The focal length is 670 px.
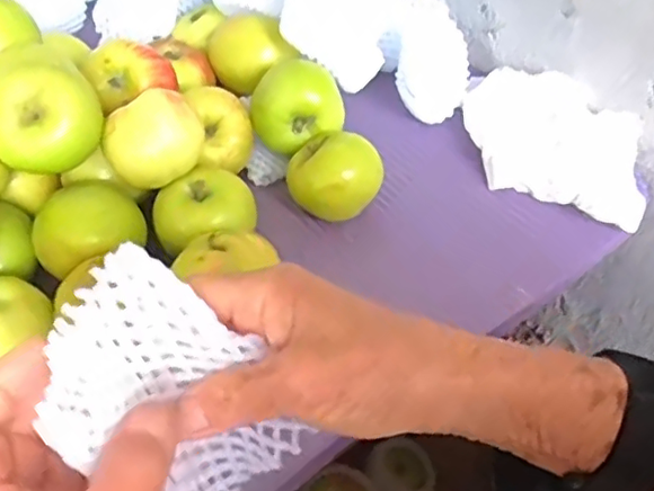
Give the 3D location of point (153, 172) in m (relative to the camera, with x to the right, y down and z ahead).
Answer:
(-0.101, -0.043, 0.392)

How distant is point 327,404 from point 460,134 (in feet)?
1.046

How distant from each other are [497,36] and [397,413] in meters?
0.400

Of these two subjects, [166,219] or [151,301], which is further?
[166,219]

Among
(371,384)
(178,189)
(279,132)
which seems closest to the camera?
(371,384)

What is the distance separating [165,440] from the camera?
220mm

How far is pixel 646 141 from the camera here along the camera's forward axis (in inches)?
19.11

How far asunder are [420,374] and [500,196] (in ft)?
0.867

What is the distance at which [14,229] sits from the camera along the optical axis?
405 millimetres

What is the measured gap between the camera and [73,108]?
0.374 metres

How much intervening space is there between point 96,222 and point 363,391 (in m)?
0.226

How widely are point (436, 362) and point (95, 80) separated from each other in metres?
0.324

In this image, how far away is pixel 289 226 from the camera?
1.497 ft

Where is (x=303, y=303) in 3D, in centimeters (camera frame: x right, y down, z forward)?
(-0.9, 2.2, 25.3)

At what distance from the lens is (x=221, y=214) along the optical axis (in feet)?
1.346

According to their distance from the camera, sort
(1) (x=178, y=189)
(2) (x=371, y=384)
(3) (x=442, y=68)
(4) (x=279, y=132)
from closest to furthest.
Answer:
(2) (x=371, y=384), (1) (x=178, y=189), (4) (x=279, y=132), (3) (x=442, y=68)

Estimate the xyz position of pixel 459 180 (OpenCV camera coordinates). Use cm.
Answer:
(9.7, -4.7, 49.0)

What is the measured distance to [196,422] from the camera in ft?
0.833

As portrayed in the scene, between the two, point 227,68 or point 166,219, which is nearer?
point 166,219

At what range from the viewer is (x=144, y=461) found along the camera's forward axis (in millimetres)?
208

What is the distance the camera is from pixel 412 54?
1.667 feet

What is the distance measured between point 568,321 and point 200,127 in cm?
42.2
